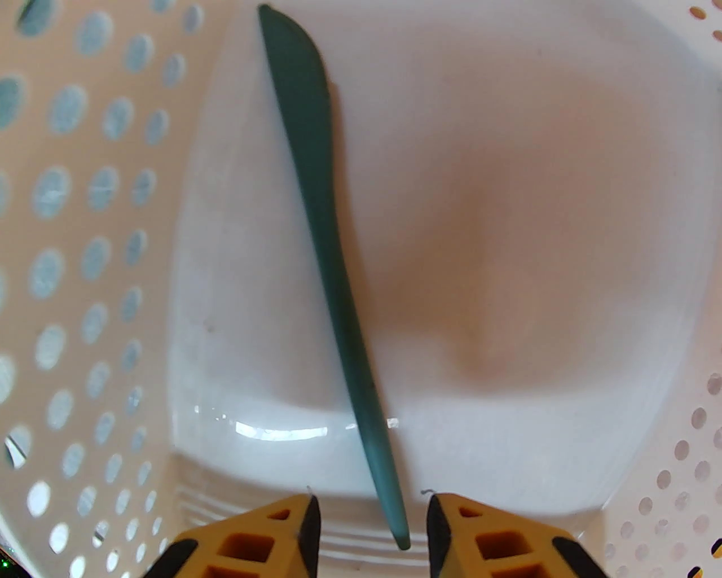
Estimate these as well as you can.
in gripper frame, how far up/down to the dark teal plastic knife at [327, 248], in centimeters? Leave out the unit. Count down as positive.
-5
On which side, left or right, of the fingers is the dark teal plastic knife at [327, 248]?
left
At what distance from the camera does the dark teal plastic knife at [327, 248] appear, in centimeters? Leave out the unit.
10
